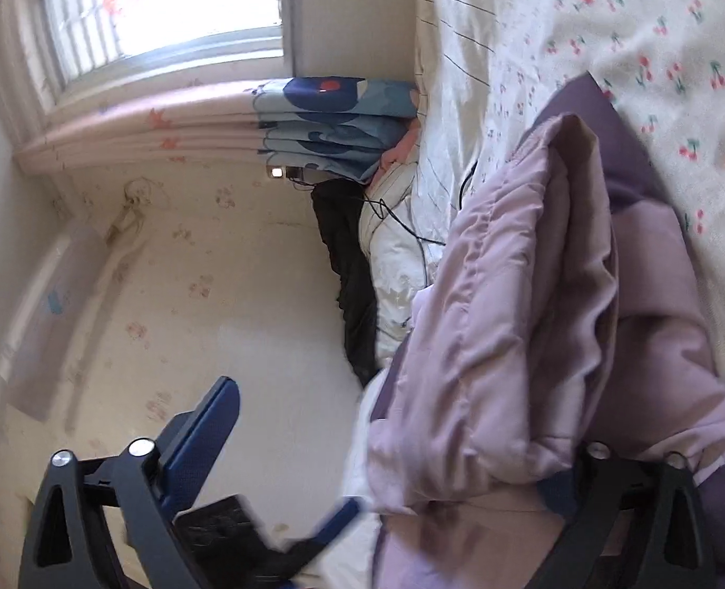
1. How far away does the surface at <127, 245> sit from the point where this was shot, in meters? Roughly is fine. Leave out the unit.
1.36
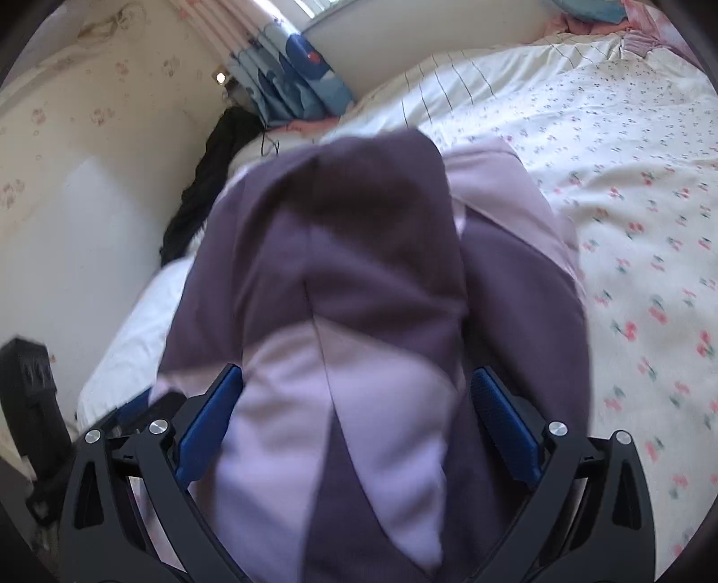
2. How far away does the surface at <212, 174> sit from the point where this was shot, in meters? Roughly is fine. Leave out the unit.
0.83
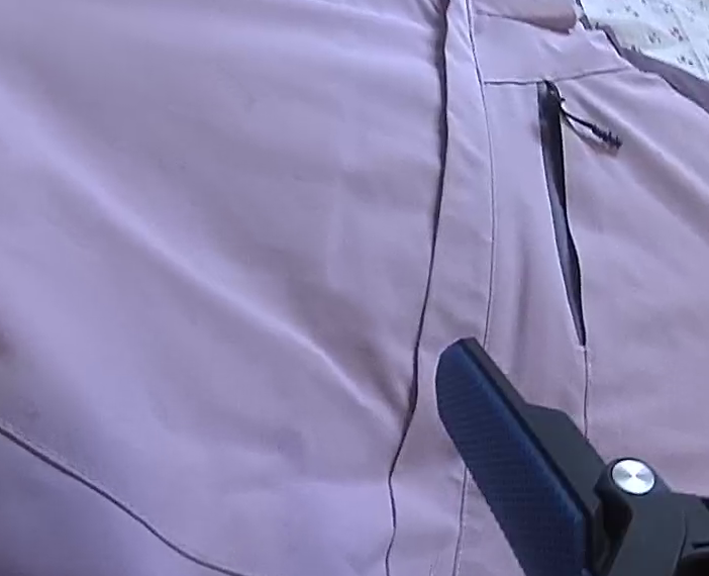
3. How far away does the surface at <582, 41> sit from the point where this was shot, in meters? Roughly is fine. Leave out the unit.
0.33
